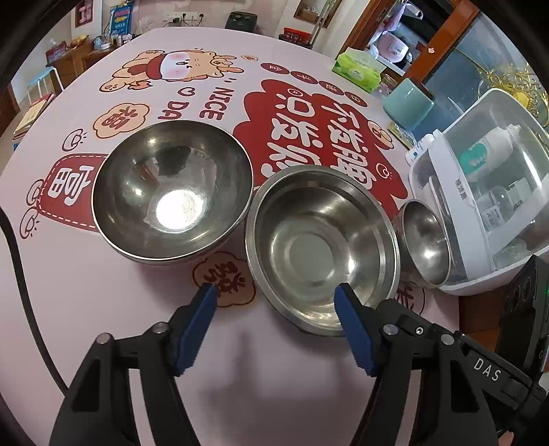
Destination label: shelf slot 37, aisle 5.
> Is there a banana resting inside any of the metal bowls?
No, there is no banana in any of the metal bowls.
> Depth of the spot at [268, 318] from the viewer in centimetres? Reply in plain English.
It's about 17.5 centimeters away.
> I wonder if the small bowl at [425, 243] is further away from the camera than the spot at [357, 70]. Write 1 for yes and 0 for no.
0
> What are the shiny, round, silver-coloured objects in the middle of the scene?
Metal bowls
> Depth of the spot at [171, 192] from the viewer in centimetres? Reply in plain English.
Looks like 15.4 centimeters.
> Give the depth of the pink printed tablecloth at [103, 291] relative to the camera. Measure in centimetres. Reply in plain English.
About 13.7 centimeters.
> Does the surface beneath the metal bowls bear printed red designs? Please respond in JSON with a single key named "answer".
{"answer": "yes"}
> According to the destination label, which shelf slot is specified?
Shelf slot 37
